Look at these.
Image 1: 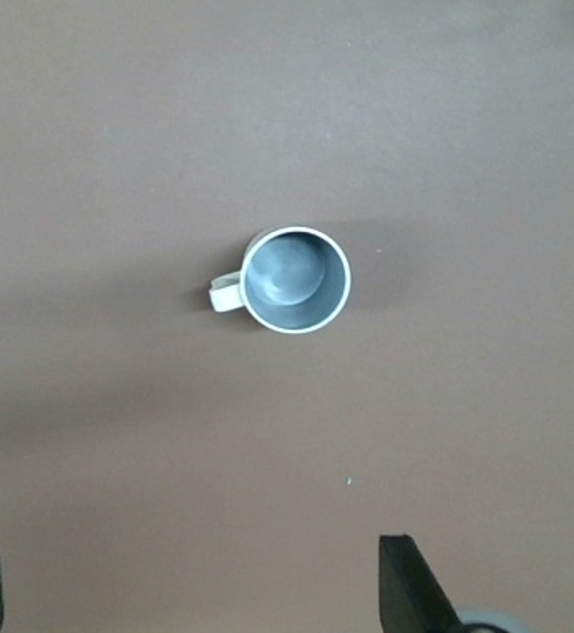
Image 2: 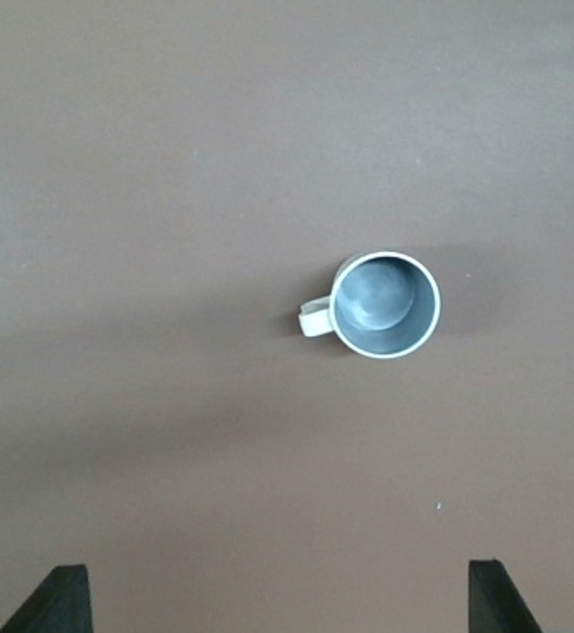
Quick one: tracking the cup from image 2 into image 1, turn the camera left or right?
left
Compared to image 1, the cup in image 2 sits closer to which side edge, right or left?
right
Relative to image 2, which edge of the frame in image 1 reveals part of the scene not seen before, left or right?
right
